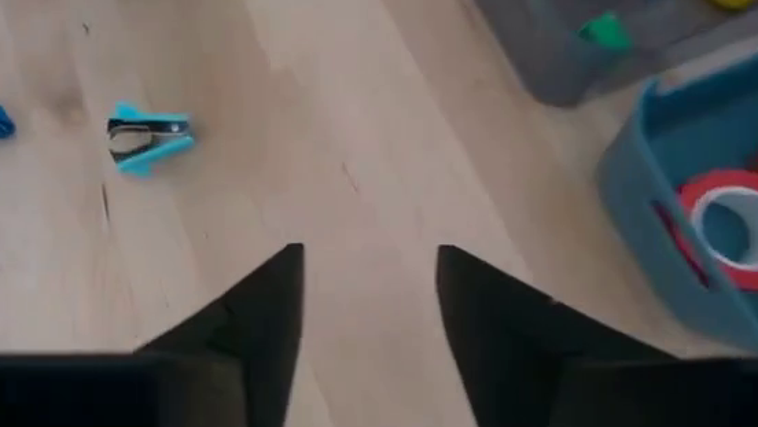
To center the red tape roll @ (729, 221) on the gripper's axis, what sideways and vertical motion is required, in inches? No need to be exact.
right 8 inches / down 2 inches
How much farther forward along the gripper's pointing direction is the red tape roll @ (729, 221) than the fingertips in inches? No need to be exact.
5 inches
